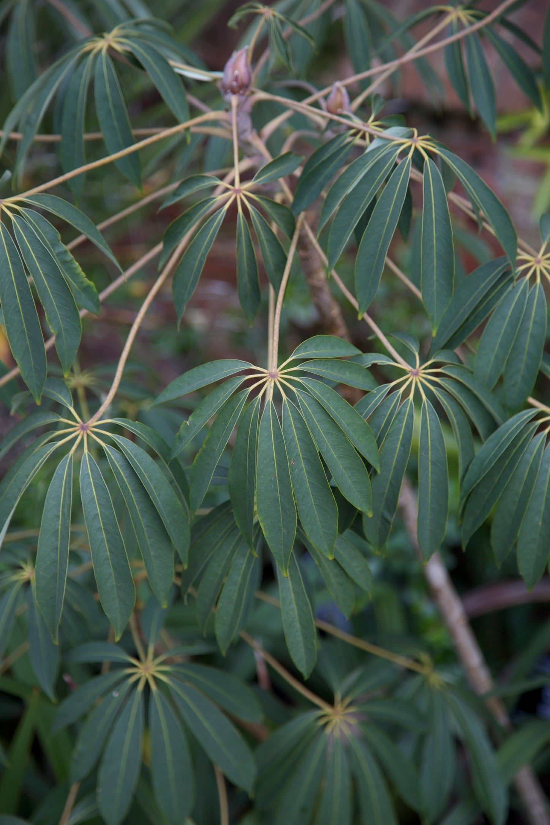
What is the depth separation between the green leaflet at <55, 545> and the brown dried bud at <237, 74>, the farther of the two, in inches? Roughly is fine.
Around 4 inches deeper.
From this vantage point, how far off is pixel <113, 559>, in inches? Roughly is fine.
Approximately 19 inches.
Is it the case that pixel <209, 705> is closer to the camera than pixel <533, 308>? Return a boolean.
False
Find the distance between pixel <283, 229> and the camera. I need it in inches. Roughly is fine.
Approximately 21 inches.
